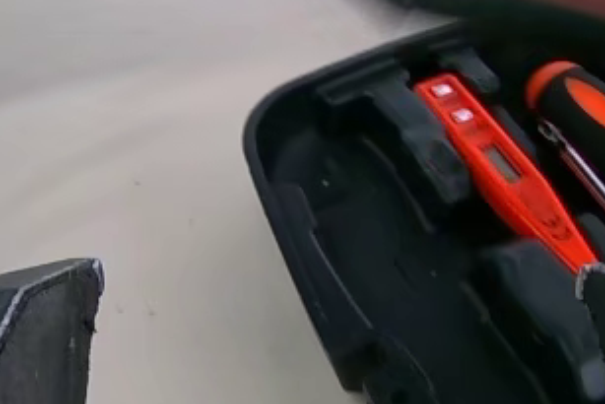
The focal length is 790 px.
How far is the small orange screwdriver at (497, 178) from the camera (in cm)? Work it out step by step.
Physical size ≈ 1.9 cm
Endpoints: (479, 192), (526, 157)
Apparent size = √((526 - 479)² + (192 - 157)²) = 59 px
Depth = focal length × physical size / apparent size = 790 × 1.9 / 59 = 25.4 cm
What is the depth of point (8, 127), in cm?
30.7
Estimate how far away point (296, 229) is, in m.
0.232
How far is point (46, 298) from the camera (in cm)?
8.1
